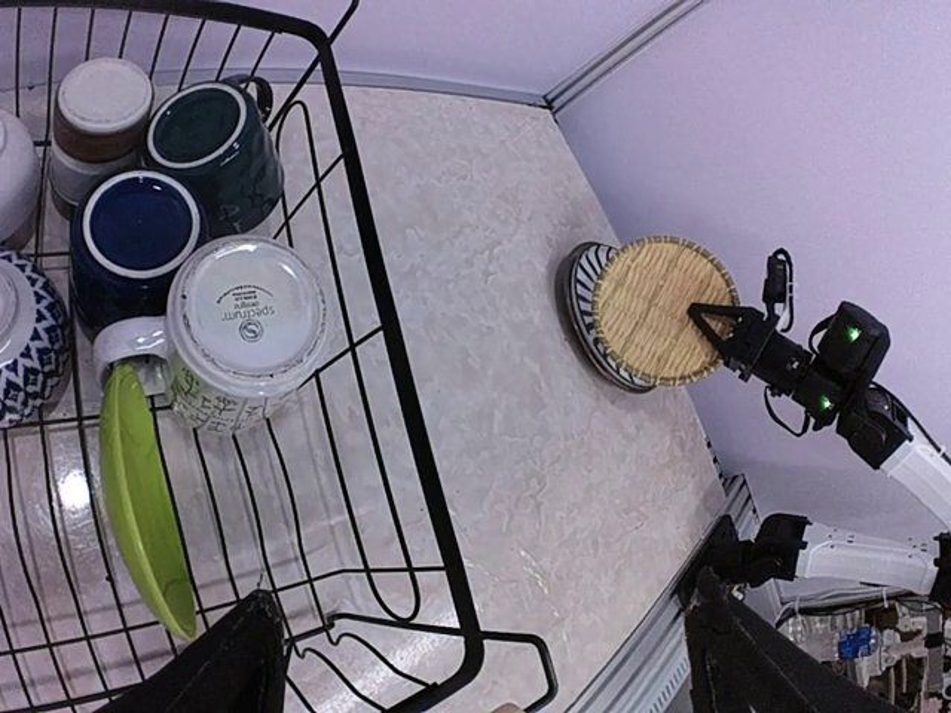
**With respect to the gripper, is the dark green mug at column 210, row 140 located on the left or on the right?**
left

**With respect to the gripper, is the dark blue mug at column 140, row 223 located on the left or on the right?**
left

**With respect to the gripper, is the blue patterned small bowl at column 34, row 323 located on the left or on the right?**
left

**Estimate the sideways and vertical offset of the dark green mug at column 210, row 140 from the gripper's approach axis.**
left 16.4 cm, then up 8.6 cm

